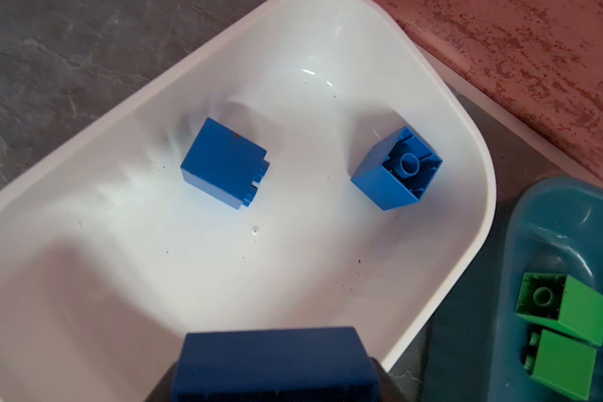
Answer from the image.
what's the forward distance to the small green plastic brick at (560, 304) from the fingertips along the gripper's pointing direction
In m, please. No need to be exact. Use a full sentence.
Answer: In the pointing direction, the distance still to close between the jaws and the small green plastic brick at (560, 304) is 0.10 metres.
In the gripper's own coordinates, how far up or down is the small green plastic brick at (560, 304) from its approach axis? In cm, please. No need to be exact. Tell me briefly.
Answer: It's 7 centimetres down in the gripper's frame.
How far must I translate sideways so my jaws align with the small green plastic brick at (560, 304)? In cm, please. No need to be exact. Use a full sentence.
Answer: Taken left-right from the claw, the small green plastic brick at (560, 304) is located 19 centimetres right.
